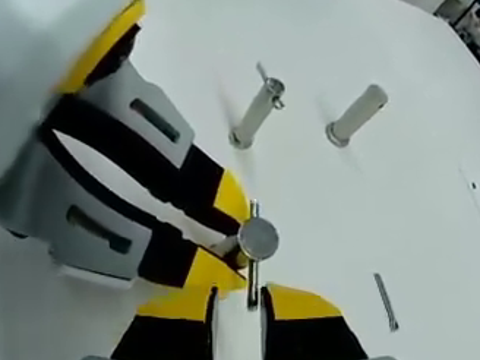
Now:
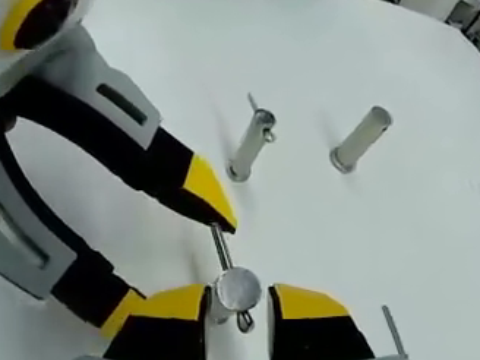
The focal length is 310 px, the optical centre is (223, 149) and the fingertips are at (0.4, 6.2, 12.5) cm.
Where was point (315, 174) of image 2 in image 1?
[313, 146]
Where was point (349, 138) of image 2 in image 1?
[345, 113]
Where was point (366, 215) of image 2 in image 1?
[359, 188]
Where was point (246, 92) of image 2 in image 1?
[255, 62]
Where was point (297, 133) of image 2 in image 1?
[298, 107]
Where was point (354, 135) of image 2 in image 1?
[350, 110]
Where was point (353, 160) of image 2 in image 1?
[348, 134]
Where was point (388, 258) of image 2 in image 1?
[379, 229]
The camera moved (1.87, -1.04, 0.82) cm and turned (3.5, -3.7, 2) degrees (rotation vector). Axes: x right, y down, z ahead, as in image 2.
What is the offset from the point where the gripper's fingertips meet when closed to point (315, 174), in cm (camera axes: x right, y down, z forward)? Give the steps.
Match in image 1: (313, 146)
Lens distortion: small
With the camera's turn undone = (313, 146) rotated by (-3.5, 3.7, -2) degrees = (335, 162)
Parallax in x = 335 - 315 = 20 px
Pixels from centre = 335 - 223 = 112 px
Depth = (focal length * move right - pixels from centre * move ahead) / parallax = (310 * 1.87 - 112 * 0.82) / 20 = (579.7 - 91.84) / 20 = 487.86 / 20 = 24.4 cm
Right of the camera: about 7.5 cm
Down from the camera: about 2.1 cm
From the fingertips = (right, down, depth) - fingertips = (7.5, 2.1, 24.4) - (0.4, 6.2, 12.5) = (7.1, -4.1, 11.9) cm
Is that point where the fingertips would close? no
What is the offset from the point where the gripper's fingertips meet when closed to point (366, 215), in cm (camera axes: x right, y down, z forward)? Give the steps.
Match in image 1: (359, 188)
Lens distortion: too large to triangulate
Depth by eye: about 23.4 cm
Right of the camera: about 11.9 cm
Down from the camera: about 5.5 cm
From the fingertips = (right, down, depth) - fingertips = (11.9, 5.5, 23.4) - (0.4, 6.2, 12.5) = (11.5, -0.7, 10.9) cm
Is that point where the fingertips would close? no
